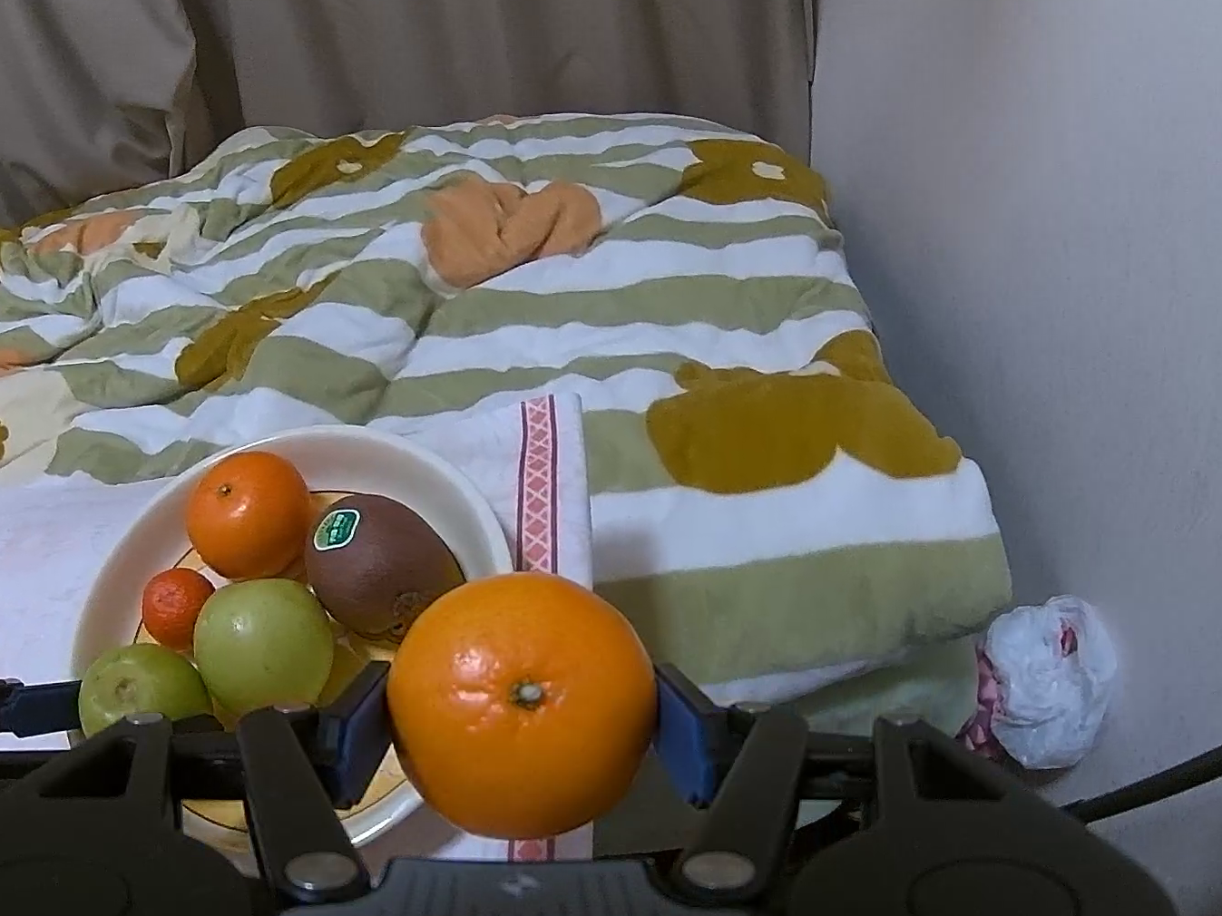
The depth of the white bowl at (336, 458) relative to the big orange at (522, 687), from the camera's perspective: farther.
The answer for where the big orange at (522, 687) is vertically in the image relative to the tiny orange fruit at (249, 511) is down.
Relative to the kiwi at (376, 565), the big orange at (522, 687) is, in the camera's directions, 5.2 centimeters to the right, 1.1 centimeters down and 13.2 centimeters back.
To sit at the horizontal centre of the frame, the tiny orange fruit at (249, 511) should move right.
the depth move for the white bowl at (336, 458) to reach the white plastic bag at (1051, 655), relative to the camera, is farther
